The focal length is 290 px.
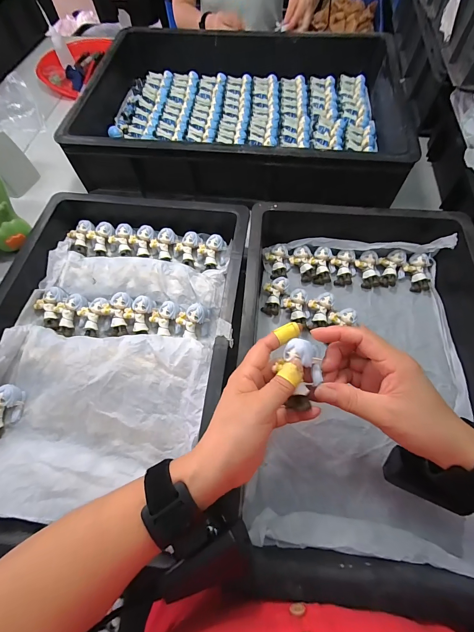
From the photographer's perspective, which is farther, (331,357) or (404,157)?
(404,157)

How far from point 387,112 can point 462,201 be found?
0.718 ft

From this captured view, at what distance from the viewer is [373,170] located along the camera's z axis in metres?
0.466

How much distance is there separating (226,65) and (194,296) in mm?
593

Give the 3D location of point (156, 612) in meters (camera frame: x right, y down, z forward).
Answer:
(-0.104, 0.382, 0.371)

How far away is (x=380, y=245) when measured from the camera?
0.445 meters

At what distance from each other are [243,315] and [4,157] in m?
0.573

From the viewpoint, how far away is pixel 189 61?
2.150 ft

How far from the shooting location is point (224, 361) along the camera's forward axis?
12.63 inches

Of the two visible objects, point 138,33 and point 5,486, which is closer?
point 5,486

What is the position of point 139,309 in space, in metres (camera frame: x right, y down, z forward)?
(-0.131, -0.009, 0.389)

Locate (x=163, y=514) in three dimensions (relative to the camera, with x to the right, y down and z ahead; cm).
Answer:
(-5.1, 13.7, 19.9)

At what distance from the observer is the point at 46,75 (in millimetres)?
739

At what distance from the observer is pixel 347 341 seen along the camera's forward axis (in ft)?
0.816

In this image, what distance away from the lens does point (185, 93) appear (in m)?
0.636

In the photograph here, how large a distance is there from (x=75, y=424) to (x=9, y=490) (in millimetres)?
81

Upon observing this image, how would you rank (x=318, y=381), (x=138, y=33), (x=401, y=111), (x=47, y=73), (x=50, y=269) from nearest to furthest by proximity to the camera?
(x=318, y=381) < (x=50, y=269) < (x=401, y=111) < (x=138, y=33) < (x=47, y=73)

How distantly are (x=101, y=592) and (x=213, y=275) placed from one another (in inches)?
12.91

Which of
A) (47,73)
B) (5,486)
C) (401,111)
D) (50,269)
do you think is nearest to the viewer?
(5,486)

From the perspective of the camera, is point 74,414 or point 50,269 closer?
point 74,414

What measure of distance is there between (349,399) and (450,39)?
70.6 cm

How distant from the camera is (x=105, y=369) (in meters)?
0.343

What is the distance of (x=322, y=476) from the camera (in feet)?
1.118
